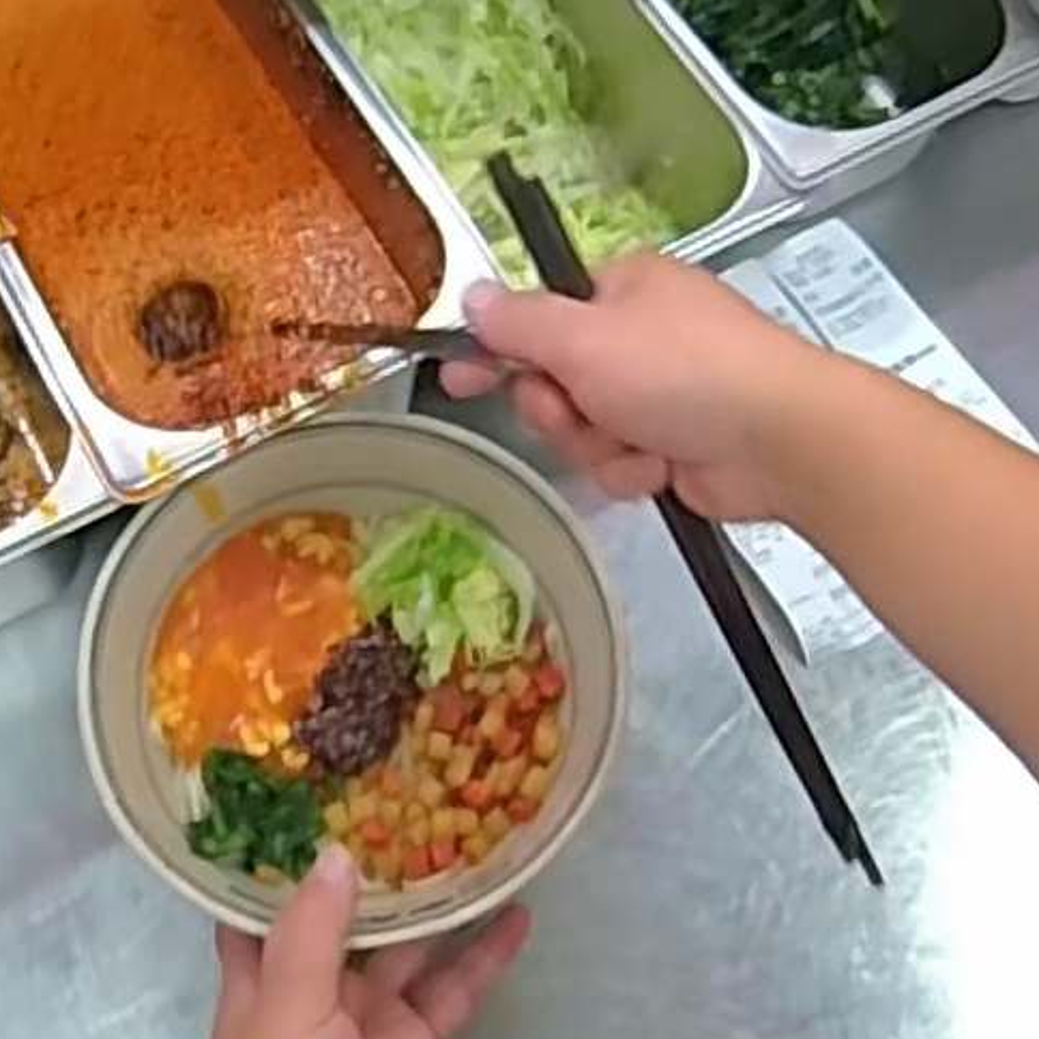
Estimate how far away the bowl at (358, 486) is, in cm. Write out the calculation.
Opposite edges: (76, 678), (627, 678)
True size ≈ 21.0 cm
Apparent size = 627 − 76 = 551 px
Focal length ≈ 1440 px
Depth = focal length × true size / apparent size = 1440 × 21.0 / 551 = 54.9 cm
